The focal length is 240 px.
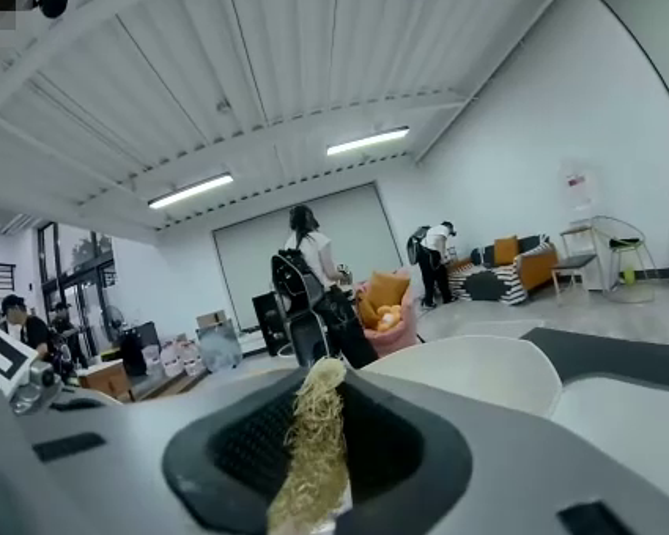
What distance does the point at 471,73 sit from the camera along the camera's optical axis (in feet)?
7.62

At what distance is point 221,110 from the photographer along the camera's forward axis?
1.98m

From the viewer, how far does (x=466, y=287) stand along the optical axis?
337.3cm

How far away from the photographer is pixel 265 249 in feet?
14.93

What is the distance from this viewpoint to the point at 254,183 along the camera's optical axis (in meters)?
3.88

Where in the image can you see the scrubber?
[317,452]

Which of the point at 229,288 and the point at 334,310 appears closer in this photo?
the point at 334,310

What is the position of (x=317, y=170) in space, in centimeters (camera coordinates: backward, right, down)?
(-425.9, -32.1, -182.8)

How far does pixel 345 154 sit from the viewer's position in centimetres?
395.5

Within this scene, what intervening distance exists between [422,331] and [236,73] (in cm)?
343.2

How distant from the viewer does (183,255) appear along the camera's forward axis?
4292 millimetres

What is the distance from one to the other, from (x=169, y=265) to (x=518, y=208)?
20.124 feet

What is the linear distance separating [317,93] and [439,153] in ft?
9.10

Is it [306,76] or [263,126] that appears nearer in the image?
[306,76]

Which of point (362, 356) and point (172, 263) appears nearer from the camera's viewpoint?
point (362, 356)

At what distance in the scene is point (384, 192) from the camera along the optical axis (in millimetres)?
4682

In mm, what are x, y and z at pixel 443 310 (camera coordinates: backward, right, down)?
(-3369, 1619, 654)

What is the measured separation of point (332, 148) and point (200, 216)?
10.237 ft
